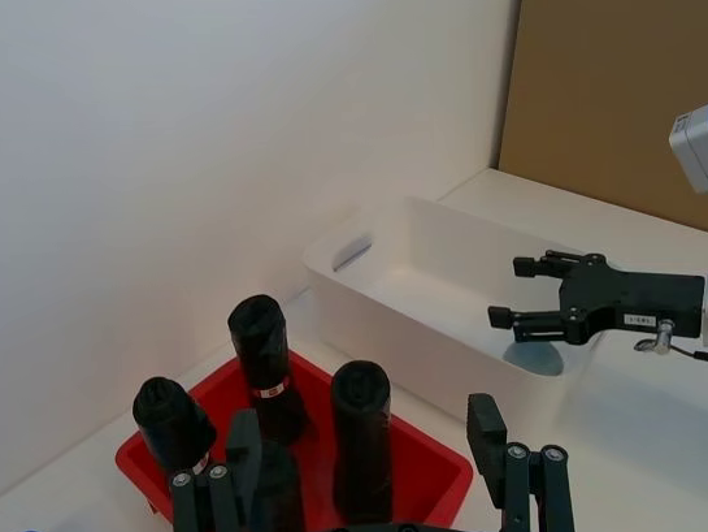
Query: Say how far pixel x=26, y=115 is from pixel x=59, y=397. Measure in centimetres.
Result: The distance is about 26.0 cm.
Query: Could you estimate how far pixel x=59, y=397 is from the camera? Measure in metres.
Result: Maybe 0.472 m.
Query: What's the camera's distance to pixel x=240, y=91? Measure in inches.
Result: Somewhere near 19.5 in.
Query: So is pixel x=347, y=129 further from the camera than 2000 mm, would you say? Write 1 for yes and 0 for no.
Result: 0
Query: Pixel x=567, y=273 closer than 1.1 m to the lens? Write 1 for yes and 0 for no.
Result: 1
